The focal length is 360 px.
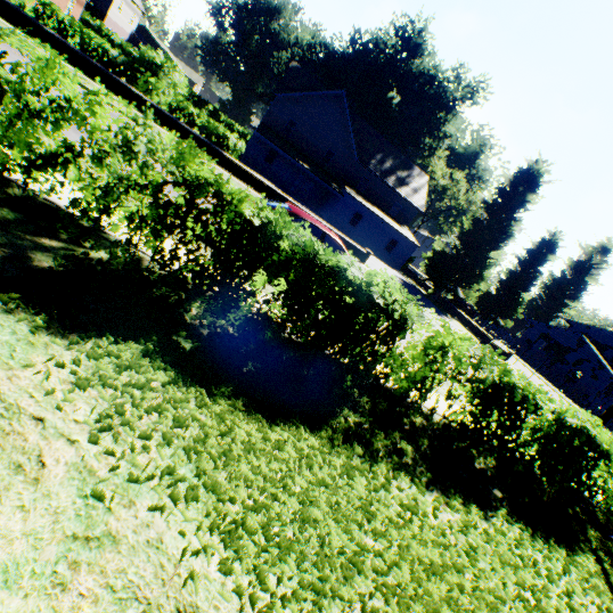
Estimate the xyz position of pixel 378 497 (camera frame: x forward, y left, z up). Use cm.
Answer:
(419, -82, -215)

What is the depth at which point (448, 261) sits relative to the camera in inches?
1390

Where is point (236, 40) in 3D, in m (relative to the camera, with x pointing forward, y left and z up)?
(70.86, 13.92, 53.15)

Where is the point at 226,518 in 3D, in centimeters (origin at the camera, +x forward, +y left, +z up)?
(281, 60, -159)

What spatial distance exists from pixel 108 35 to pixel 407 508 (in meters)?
54.5

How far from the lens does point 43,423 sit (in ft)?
8.49

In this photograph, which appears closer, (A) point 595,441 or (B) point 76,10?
(A) point 595,441

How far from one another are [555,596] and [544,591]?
414mm

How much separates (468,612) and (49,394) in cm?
427

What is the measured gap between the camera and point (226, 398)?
3.94 m

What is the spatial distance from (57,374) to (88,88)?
52.2 ft

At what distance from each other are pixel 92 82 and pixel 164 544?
19.9 meters

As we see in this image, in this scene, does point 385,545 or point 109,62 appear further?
point 109,62

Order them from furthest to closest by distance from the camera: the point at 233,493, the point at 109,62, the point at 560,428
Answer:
the point at 109,62, the point at 560,428, the point at 233,493

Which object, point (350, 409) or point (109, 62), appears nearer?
point (350, 409)

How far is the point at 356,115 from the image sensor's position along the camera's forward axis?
41.6 metres

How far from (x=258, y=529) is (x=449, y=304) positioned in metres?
35.9

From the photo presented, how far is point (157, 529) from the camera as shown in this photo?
249 centimetres

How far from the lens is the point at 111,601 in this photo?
204 cm

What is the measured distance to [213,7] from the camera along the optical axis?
2738 inches

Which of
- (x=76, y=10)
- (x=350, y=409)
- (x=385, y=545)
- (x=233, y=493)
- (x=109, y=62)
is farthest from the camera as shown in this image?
(x=76, y=10)

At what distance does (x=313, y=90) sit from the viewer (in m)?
35.3

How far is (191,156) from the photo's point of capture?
4.19 m
